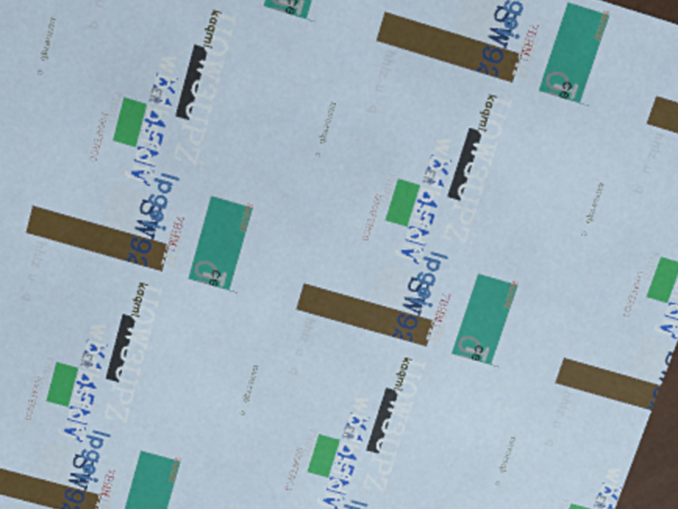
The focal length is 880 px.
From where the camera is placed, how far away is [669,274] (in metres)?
0.235

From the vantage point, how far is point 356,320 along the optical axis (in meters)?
0.237

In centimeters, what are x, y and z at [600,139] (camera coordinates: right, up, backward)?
(6.8, 3.0, -22.8)

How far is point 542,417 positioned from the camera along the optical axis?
24.3 cm

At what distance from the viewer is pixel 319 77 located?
0.736ft

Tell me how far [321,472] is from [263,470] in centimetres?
1.6

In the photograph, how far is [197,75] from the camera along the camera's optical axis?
22.4 centimetres

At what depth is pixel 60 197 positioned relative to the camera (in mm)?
230

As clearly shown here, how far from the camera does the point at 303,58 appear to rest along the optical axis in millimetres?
223

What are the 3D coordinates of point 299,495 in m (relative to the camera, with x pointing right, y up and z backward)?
(-0.011, -0.067, -0.247)

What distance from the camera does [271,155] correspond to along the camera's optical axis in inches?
8.98

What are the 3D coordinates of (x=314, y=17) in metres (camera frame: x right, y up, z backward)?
(-0.006, 0.060, -0.221)

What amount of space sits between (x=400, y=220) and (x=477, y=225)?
20 mm

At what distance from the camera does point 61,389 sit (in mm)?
240
